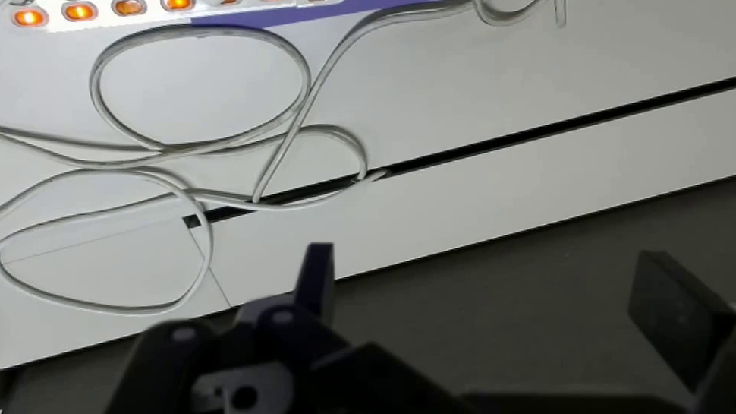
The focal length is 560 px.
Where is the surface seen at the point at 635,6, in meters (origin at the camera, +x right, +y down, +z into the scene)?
(0.302, -0.226, 0.619)

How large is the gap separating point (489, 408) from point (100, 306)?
776mm

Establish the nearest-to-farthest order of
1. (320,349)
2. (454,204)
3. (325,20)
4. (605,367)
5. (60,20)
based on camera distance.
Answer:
(320,349), (60,20), (325,20), (605,367), (454,204)

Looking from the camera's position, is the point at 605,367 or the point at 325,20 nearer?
the point at 325,20

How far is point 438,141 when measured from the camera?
68.7 centimetres

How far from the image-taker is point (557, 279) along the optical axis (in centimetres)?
76.1

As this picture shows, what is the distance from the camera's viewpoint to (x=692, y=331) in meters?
0.129

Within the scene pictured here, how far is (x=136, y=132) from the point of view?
610 mm

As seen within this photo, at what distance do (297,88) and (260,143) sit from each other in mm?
80

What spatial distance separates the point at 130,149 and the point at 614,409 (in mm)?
618

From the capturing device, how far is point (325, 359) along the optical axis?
0.097 m

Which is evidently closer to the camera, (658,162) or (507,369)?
(507,369)

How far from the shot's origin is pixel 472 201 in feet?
2.484

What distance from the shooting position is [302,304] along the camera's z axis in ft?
0.410

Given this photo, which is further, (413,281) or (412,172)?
(413,281)

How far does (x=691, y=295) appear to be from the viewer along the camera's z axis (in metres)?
0.130

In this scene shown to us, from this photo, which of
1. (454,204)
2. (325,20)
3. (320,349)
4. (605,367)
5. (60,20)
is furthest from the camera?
(454,204)

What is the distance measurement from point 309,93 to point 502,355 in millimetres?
400

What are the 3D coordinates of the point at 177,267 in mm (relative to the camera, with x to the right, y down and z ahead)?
(-251, 80, 740)

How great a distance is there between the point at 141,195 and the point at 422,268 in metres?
0.388

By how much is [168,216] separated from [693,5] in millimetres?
667

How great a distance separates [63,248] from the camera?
690mm

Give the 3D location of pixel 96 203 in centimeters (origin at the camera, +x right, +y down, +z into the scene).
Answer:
(-31.6, -0.4, 65.9)
